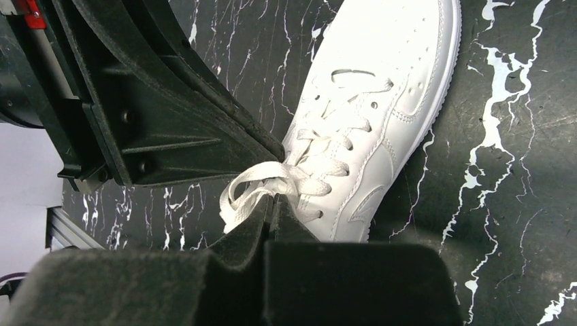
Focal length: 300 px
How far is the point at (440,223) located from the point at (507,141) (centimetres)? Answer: 6.7
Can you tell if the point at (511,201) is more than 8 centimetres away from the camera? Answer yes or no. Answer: Yes.
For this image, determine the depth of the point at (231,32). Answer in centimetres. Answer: 31.5
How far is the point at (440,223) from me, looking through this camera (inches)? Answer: 8.0
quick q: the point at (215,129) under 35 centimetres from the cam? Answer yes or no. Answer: Yes.
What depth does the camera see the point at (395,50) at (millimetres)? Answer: 160
